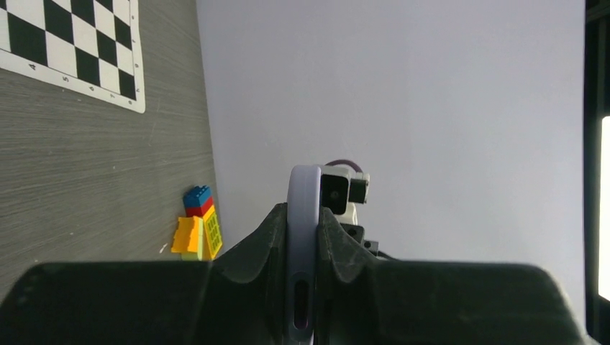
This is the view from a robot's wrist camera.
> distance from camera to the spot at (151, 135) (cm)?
Estimated at 49.6 centimetres.
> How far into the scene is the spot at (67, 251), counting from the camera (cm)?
Roughly 31.7 centimetres.
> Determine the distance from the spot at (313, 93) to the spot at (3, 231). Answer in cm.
Around 63.7 centimetres, point to point.
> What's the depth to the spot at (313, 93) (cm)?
Its depth is about 77.6 centimetres.
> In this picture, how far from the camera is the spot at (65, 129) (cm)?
The camera is 32.8 centimetres from the spot at (65, 129).
